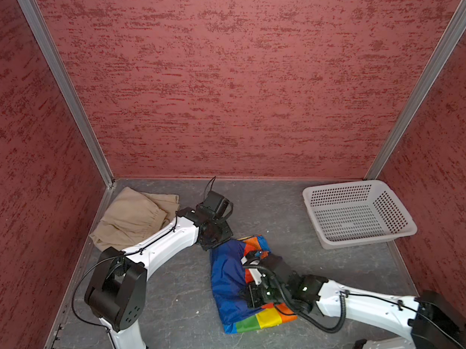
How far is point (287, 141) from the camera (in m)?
1.106
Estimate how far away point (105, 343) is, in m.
0.803
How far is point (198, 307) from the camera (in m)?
0.871
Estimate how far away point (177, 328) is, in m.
0.833
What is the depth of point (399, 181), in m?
1.079
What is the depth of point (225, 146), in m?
1.127
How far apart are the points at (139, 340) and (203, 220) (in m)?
0.311
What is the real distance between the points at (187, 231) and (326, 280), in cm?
32.6
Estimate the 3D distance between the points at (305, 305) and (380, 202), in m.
0.719
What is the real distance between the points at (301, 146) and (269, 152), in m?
0.133
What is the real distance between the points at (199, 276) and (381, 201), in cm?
78.3
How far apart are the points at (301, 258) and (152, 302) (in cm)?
53.9
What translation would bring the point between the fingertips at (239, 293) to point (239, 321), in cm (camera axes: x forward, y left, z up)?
-0.9, -0.2, -7.8
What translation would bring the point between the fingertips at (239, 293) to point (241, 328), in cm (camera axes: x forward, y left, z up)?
-1.6, -0.5, -9.7
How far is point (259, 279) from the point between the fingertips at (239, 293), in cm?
10.4
